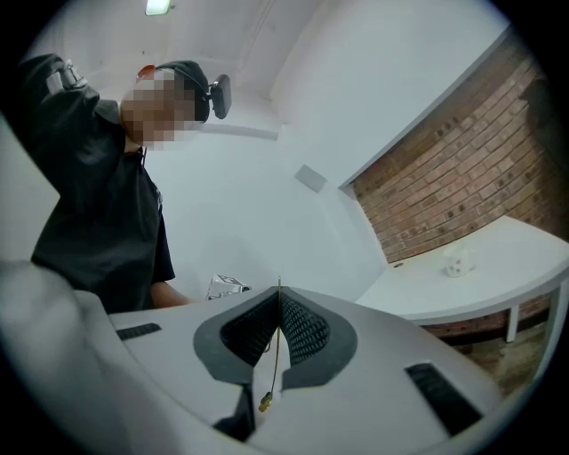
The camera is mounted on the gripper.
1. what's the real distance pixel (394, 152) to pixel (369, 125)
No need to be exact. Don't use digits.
Twenty-four centimetres.
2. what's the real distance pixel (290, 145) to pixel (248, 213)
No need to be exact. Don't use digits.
Seventy-six centimetres.
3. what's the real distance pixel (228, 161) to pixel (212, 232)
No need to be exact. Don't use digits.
Fifty-two centimetres.
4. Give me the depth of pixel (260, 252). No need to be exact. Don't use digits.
Sixty-five centimetres.
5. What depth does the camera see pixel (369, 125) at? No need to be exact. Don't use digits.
Sixty-four centimetres.
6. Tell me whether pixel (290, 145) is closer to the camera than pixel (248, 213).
No.
